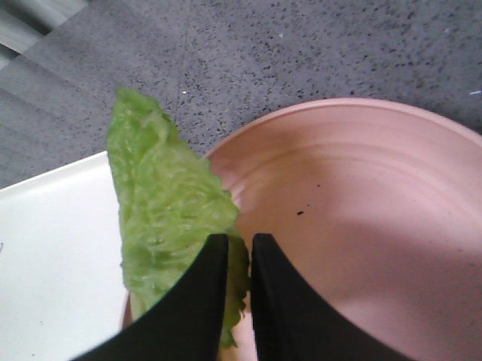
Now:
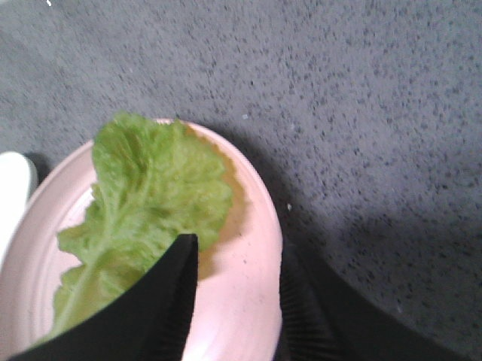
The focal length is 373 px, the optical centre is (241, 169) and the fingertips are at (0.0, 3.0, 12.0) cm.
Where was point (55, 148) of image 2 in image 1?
[188, 136]
